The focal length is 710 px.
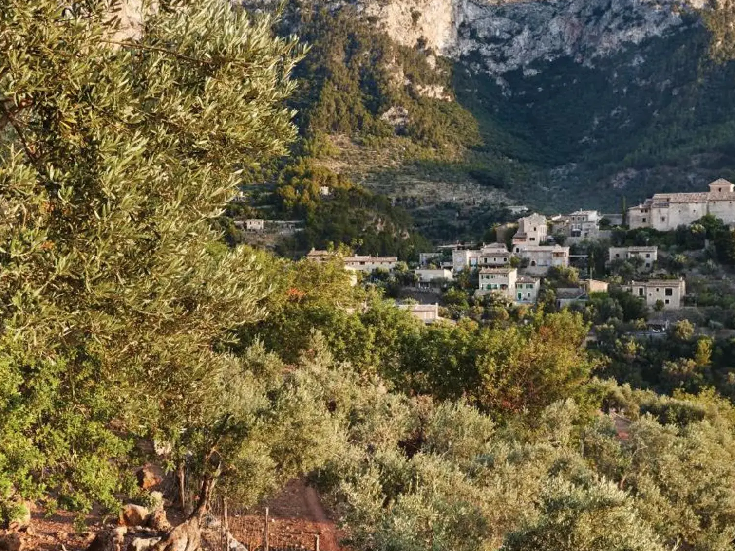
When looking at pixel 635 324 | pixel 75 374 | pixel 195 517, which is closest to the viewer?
pixel 75 374

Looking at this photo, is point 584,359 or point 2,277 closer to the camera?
point 2,277

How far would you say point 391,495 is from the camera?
62.5ft

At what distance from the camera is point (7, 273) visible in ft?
21.0

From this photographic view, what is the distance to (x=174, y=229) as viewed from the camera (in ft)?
24.5

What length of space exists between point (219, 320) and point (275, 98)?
9.73 feet

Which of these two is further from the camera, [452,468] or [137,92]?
[452,468]

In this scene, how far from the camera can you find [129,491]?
49.2ft

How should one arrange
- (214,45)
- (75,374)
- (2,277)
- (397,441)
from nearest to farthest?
(2,277), (214,45), (75,374), (397,441)

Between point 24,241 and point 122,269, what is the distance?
1184mm

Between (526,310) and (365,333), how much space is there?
120ft

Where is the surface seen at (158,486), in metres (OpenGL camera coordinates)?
(-7.43, -7.49, -25.43)

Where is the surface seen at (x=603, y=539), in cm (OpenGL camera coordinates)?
(428, -476, -1288)

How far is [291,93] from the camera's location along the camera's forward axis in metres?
8.85

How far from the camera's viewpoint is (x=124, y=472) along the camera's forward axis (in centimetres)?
1558

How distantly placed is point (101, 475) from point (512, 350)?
28.0m

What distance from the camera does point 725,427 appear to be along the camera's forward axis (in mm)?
40377

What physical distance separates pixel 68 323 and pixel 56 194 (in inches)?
50.5

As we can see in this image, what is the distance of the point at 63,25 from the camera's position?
675cm

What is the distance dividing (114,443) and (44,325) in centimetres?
757

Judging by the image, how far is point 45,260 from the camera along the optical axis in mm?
6646

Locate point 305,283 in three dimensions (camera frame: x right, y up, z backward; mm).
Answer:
(-4203, -507, -48199)

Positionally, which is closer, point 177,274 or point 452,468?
point 177,274
